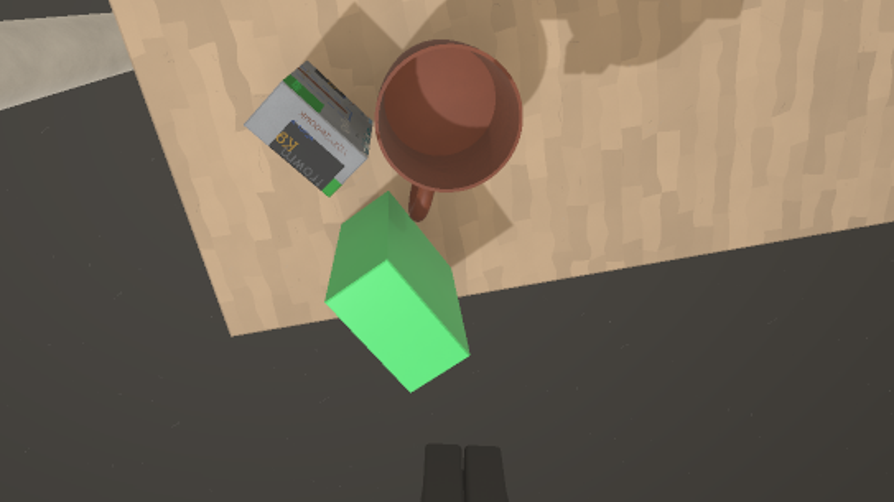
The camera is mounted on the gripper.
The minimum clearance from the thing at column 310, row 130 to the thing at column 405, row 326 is 0.039 m.
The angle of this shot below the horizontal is 64°.
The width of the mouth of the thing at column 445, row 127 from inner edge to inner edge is 0.076 m.
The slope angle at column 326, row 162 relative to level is 0°.
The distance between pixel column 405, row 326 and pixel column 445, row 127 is 0.135 m.
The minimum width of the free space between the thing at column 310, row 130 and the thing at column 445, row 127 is 0.006 m.
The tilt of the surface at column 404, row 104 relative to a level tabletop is 0°.
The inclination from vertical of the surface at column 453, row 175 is 2°.
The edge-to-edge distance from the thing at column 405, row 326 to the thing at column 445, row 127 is 0.009 m.
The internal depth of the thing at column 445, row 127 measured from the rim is 0.061 m.
